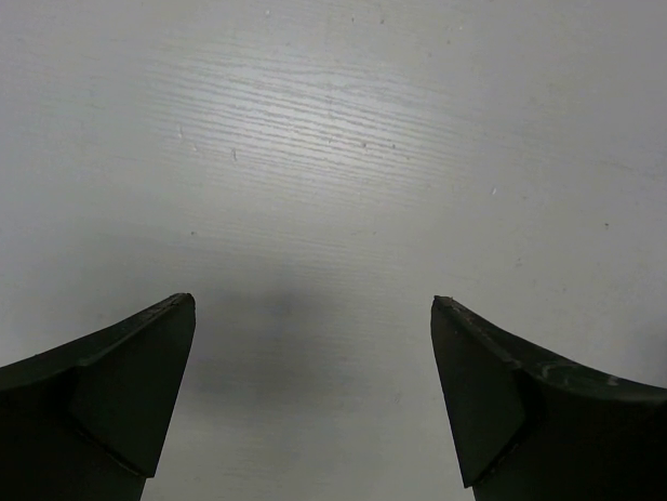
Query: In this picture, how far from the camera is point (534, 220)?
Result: Depth: 287 millimeters.
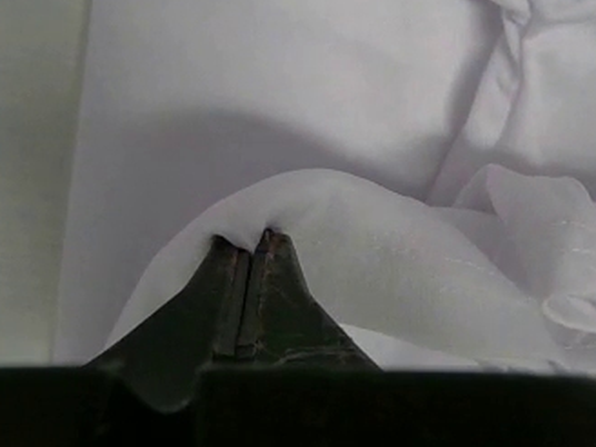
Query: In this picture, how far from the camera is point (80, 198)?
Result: Depth: 194 millimeters.
